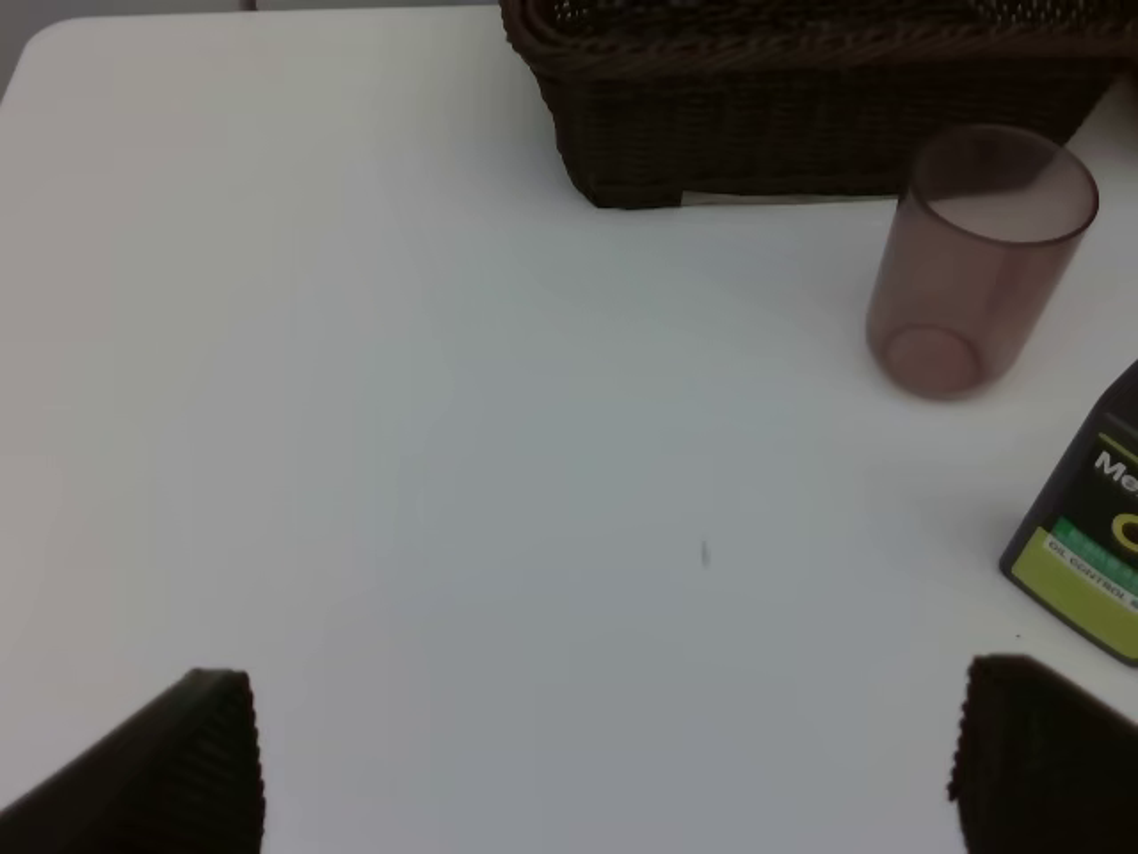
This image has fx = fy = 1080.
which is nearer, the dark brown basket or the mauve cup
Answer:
The mauve cup
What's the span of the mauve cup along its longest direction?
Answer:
11.6 cm
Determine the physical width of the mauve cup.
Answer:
6.8 cm
